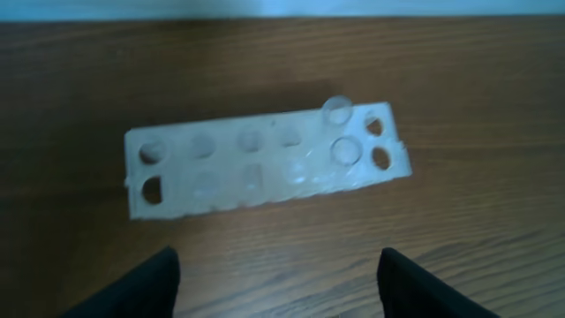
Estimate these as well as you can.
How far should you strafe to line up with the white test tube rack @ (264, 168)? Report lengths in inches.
0.4 inches left
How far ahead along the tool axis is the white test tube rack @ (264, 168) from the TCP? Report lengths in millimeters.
approximately 95 millimeters
